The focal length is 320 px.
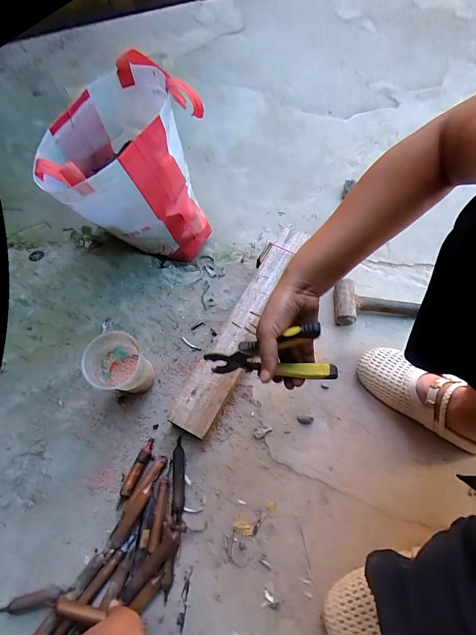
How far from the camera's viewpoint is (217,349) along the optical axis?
1.890 ft

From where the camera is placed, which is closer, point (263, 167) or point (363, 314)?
point (363, 314)

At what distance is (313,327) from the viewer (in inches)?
14.26

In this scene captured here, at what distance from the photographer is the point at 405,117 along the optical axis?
3.579 feet

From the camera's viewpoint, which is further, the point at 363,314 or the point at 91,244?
the point at 91,244

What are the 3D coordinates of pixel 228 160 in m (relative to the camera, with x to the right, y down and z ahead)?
(-0.027, -0.447, 0.916)

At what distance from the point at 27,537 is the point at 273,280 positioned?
1.930ft

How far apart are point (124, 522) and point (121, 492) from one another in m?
0.04

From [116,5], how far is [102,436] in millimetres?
1103

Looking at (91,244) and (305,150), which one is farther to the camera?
(305,150)

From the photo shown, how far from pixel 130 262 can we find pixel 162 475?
1.444 ft

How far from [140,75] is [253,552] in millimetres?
793

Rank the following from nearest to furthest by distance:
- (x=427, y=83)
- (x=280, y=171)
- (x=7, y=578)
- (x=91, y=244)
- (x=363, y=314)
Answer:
1. (x=7, y=578)
2. (x=363, y=314)
3. (x=91, y=244)
4. (x=280, y=171)
5. (x=427, y=83)

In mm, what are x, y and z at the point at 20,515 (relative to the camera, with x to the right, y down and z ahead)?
(-341, 310, 505)

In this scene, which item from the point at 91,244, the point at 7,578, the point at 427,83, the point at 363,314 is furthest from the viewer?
the point at 427,83

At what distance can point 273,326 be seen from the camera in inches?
14.72

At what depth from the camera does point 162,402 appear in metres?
0.59

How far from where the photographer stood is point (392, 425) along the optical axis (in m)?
0.58

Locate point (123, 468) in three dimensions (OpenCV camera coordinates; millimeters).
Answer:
(-192, 253, 540)

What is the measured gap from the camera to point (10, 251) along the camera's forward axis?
742 millimetres

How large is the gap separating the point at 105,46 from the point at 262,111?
1.952 feet

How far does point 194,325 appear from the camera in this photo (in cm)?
65.1

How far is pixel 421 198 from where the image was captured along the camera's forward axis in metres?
0.34
